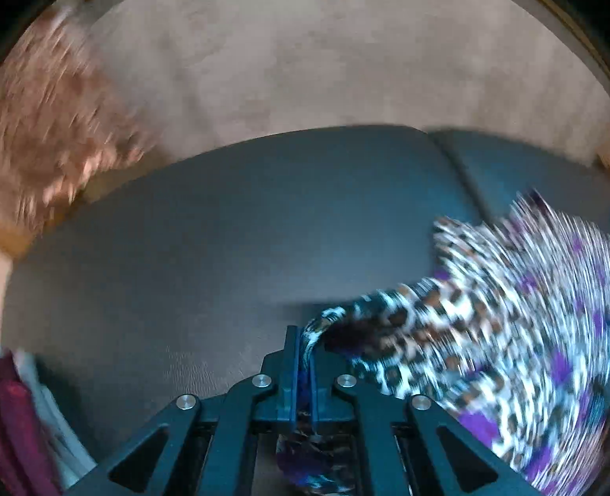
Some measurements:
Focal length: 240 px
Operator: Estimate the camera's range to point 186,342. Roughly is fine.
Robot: 15 centimetres.
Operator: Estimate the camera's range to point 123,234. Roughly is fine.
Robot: 19 centimetres.
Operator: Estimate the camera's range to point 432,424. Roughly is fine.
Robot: 5 centimetres.
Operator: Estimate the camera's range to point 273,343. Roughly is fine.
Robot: 14 centimetres.
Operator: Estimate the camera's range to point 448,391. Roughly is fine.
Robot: 10 centimetres.
